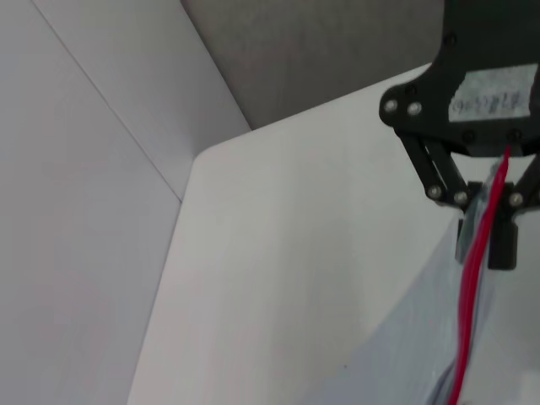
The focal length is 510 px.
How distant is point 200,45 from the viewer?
3.151ft

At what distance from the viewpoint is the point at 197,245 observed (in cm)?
62.5

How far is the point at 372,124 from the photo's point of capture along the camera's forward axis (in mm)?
625

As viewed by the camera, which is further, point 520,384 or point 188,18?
point 188,18

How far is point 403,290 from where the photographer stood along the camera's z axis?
0.433 m

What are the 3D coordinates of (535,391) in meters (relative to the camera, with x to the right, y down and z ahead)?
(0.172, 0.119, 0.329)

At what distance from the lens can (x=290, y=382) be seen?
0.426m

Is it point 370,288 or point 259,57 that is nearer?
point 370,288

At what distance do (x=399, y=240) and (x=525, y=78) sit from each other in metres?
0.303

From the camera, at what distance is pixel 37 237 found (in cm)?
45.4

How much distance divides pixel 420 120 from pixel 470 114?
0.057 ft

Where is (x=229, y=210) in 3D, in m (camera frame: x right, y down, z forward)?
(-0.044, 0.007, 0.646)

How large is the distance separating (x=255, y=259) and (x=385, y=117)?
368mm

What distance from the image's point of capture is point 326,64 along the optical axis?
3.196 feet

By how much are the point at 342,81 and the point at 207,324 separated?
628 millimetres

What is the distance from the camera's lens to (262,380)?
44.1 cm

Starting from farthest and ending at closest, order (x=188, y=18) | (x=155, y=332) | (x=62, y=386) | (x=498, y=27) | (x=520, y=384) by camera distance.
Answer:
(x=188, y=18), (x=155, y=332), (x=62, y=386), (x=520, y=384), (x=498, y=27)

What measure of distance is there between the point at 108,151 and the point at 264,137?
229 mm

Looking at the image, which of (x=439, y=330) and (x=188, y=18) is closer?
(x=439, y=330)

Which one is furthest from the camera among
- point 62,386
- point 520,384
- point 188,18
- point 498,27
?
point 188,18

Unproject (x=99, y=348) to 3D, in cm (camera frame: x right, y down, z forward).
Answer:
(-15.4, 13.5, 48.5)

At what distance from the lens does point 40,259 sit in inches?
17.75

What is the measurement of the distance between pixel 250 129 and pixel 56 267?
0.676 m
